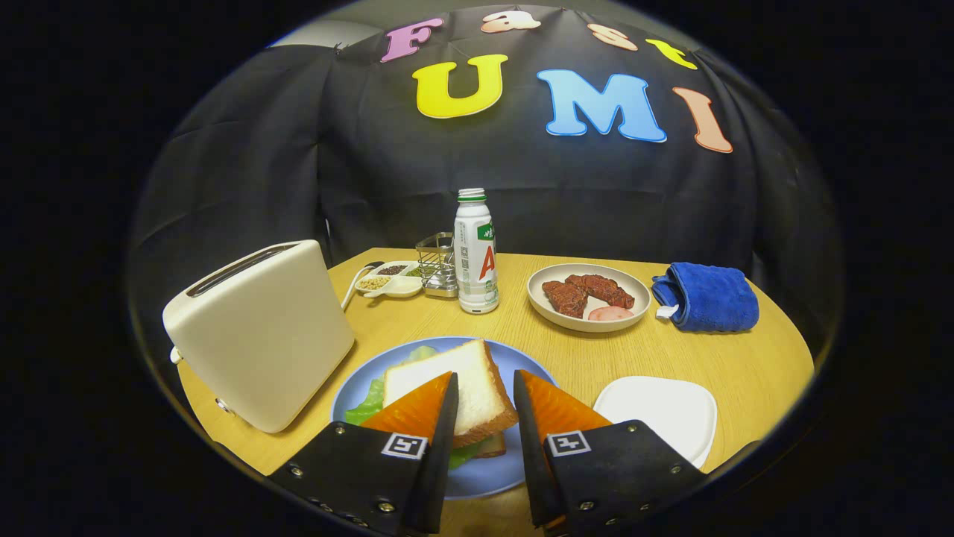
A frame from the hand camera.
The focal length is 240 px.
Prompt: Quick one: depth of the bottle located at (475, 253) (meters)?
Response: 0.340 m.

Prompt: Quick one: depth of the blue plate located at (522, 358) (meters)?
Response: 0.239 m.

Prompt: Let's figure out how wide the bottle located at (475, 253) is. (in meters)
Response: 0.060 m.

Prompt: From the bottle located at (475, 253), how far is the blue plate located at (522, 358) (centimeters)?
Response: 17.6 cm.

